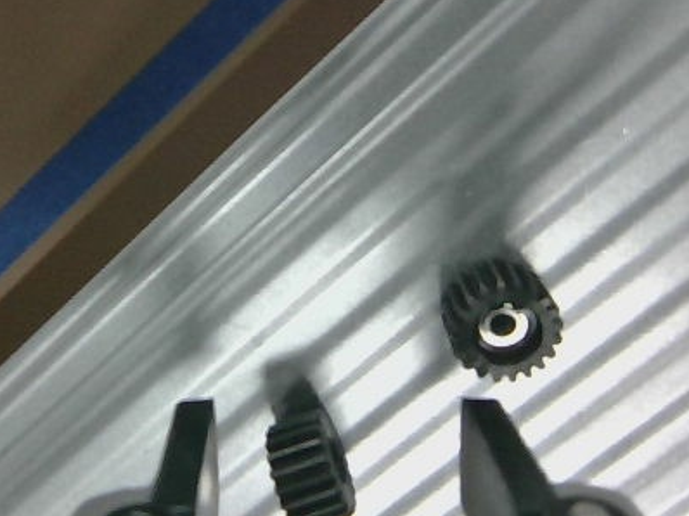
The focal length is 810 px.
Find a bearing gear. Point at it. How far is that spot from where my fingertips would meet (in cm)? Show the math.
Where the fingertips would meet: pixel (336, 445), depth ≈ 16.0 cm
Bearing gear: pixel (502, 321), depth ≈ 15.7 cm
Forward = object depth - fingertip depth = 15.7 - 16.0 = -0.3 cm
Right of the fingertips ≈ 3.2 cm
Down from the fingertips ≈ -2.5 cm
Total distance = sqrt(forward^2 + right^2 + down^2) = sqrt((-0.3)^2 + 3.2^2 + (-2.5)^2) = 4.1 cm
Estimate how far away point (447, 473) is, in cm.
17.4
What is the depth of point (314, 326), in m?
0.167
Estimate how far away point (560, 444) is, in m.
0.171
